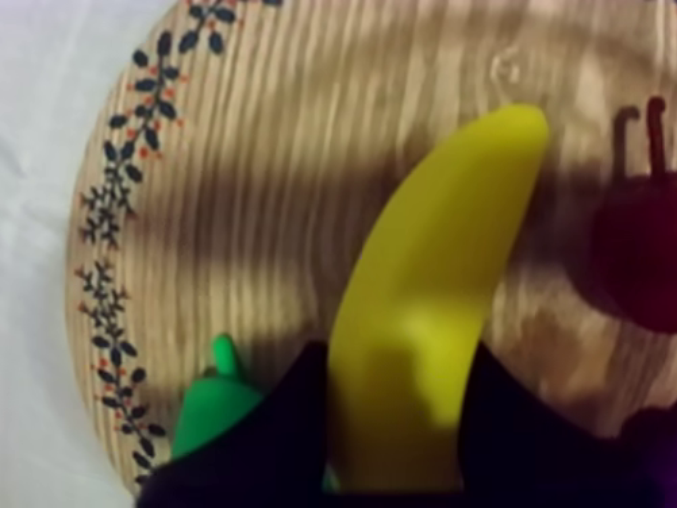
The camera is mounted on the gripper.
Q1. is the camera less than 300 millimetres away from the round wooden board near x=269, y=164
Yes or no?
A1. Yes.

Q2. What's the camera's distance to the pear near x=218, y=412?
A2. 162 millimetres.

Q3. What's the depth of the red fruit near x=670, y=249 in this frame?
A3. 118 millimetres.

Q4. Tell me: point x=88, y=366 or point x=200, y=24, which is nearer the camera?
A4. Point x=200, y=24.

Q5. If I'm looking through this camera, how far away is point x=658, y=447?
A5. 142 millimetres.

Q6. the depth at point x=585, y=120?
A6. 157 millimetres.

Q7. Determine whether point x=250, y=126 is positioned at a distance of less than 300 millimetres from the camera. Yes or no?
A7. Yes.

Q8. Need depth of point x=316, y=256 from the camera.
A8. 179 millimetres.

